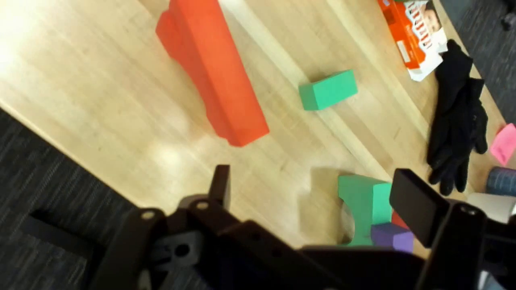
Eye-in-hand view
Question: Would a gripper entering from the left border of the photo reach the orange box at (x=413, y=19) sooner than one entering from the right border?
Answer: no

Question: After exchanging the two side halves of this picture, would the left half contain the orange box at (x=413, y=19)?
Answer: yes

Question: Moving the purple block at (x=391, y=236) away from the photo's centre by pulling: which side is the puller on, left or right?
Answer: right

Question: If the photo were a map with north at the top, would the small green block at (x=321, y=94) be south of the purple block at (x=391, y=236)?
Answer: no

